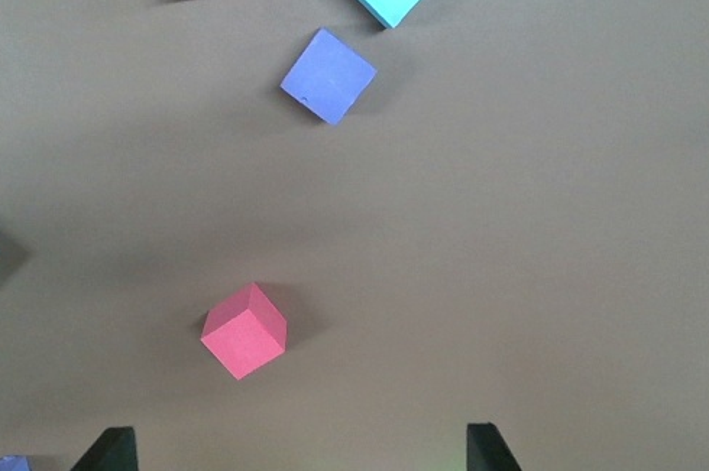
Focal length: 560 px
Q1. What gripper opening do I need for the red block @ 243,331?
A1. 77 millimeters

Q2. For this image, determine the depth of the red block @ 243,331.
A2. 544 millimeters

